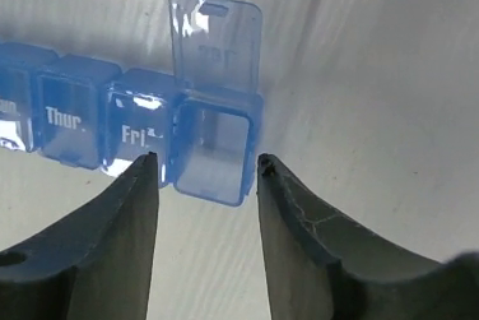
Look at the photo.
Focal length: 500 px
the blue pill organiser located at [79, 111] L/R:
left
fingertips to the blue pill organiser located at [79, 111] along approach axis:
1.3in
